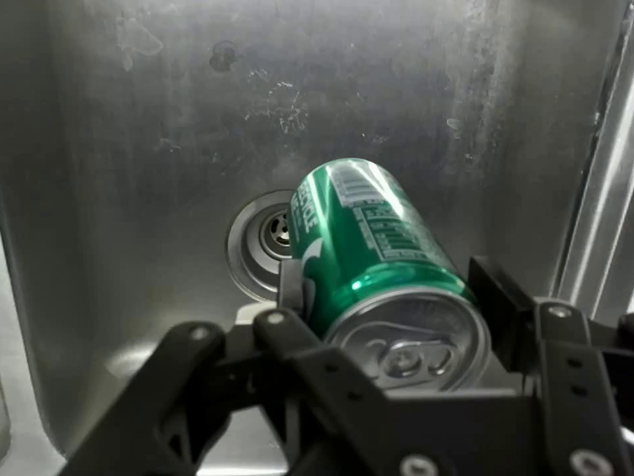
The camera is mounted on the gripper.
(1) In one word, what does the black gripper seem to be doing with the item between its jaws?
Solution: Grasping
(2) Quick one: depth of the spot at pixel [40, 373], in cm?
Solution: roughly 31.1 cm
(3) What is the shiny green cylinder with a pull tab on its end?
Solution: A drink can
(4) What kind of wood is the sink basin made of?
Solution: None, it's metal
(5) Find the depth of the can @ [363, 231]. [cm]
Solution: roughly 16.4 cm
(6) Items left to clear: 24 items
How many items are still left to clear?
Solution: 24 items
